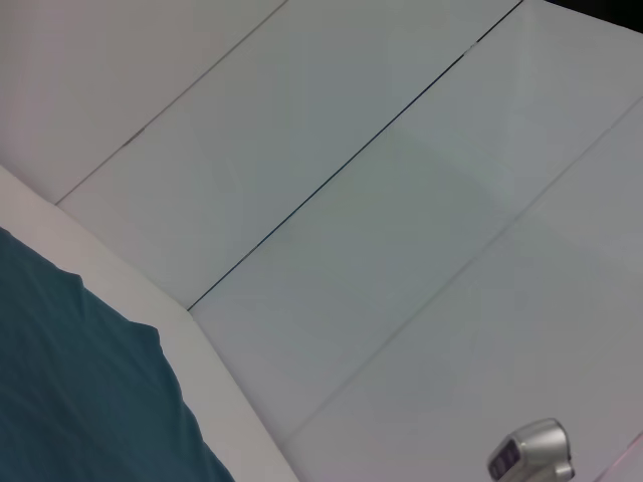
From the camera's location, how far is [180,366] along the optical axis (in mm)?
905

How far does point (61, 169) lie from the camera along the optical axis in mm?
993

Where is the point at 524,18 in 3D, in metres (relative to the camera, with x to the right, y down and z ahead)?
(0.435, -0.472, 1.283)

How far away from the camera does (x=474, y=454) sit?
2.986 ft

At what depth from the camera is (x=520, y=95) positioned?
1.199 meters

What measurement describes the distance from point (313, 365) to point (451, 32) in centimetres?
74.3

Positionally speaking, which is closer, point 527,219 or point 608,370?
point 608,370

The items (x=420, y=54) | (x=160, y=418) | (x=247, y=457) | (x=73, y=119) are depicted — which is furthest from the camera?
(x=420, y=54)

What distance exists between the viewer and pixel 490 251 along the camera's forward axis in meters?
1.069

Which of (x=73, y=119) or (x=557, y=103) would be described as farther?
(x=557, y=103)

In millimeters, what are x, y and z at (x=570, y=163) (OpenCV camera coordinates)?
(448, -144, 1085)

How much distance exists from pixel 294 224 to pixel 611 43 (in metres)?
0.704

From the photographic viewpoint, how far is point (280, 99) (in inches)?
45.22

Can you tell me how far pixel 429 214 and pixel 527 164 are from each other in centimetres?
19.6

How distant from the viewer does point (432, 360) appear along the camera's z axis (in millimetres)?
1018

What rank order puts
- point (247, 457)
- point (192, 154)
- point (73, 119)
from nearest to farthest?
point (247, 457) → point (73, 119) → point (192, 154)

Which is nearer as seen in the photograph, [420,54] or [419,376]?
[419,376]

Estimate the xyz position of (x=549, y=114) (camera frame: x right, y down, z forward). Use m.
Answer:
(0.436, -0.243, 1.151)

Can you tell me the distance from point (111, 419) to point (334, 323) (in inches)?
24.46

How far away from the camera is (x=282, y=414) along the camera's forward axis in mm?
1088

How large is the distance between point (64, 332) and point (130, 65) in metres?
0.511

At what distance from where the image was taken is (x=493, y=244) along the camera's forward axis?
1.074 m

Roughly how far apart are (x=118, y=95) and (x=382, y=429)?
684 millimetres
